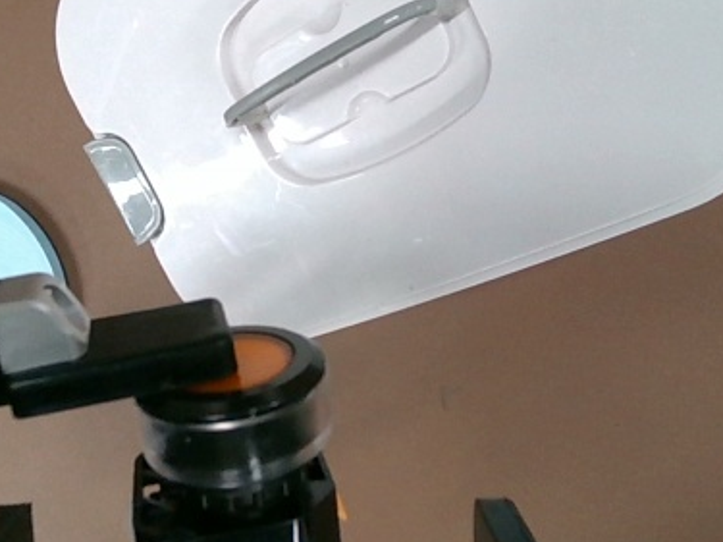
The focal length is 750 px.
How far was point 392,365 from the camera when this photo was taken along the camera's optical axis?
574 millimetres

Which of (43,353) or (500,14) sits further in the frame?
(500,14)

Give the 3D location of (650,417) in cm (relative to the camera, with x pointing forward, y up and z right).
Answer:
(50.9, -9.6, 19.0)

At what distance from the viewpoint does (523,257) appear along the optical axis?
1.113 feet

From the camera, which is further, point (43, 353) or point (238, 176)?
point (238, 176)

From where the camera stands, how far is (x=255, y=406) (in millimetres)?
214

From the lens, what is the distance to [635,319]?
491mm

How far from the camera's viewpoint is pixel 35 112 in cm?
62.2

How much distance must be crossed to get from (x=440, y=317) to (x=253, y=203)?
209 millimetres

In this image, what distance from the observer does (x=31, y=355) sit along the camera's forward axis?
20.1cm

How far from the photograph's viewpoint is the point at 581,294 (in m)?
0.498

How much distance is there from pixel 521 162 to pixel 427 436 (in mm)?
314

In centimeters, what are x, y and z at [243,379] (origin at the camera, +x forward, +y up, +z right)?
(22.4, -3.2, -3.6)

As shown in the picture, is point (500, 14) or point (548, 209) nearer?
point (500, 14)

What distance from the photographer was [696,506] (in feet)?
1.706

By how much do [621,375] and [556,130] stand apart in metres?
0.249

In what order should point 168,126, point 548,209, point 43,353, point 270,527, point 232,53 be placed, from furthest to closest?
point 168,126, point 232,53, point 548,209, point 270,527, point 43,353

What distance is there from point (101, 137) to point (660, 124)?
0.915 ft

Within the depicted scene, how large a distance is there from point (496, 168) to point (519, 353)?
0.231 m

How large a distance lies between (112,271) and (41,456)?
0.275 metres

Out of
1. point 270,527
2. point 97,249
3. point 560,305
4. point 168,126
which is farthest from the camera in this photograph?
point 97,249

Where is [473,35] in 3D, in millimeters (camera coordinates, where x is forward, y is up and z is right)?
(310, 98, 46)

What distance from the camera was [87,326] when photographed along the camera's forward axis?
0.217 m
